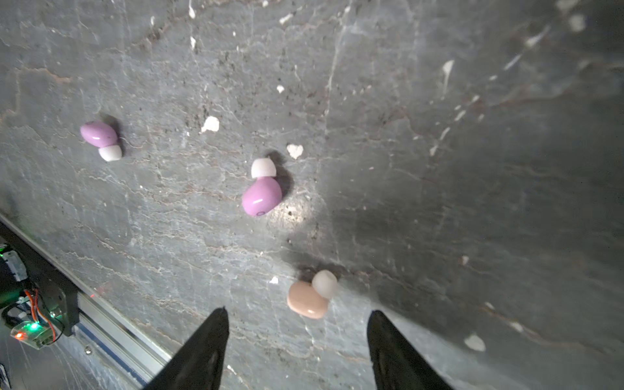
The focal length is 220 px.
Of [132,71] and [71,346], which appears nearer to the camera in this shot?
[132,71]

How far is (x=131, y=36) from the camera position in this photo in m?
0.13

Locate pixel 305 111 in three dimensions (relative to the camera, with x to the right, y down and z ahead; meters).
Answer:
(0.002, -0.036, 0.100)

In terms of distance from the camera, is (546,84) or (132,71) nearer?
(546,84)

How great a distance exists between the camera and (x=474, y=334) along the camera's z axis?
9.5 centimetres

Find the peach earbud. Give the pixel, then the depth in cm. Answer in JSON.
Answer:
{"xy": [306, 302], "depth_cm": 11.3}

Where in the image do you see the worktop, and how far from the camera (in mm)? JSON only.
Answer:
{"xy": [439, 168], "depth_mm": 86}

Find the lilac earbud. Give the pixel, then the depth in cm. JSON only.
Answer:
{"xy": [261, 196], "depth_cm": 10.3}

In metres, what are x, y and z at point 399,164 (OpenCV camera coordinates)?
(0.041, -0.012, 0.091)

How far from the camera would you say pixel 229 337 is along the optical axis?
0.516ft

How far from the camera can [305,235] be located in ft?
0.38

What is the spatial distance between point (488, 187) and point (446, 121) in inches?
1.10

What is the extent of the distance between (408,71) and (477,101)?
2.6 centimetres

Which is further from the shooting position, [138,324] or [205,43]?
[138,324]

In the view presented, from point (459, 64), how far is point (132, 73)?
170 millimetres

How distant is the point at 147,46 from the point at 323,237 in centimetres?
14.1

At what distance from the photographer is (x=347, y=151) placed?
97mm

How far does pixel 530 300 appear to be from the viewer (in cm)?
8.5

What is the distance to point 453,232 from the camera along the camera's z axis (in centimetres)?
8.9

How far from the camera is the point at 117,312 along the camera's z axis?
21.3 centimetres
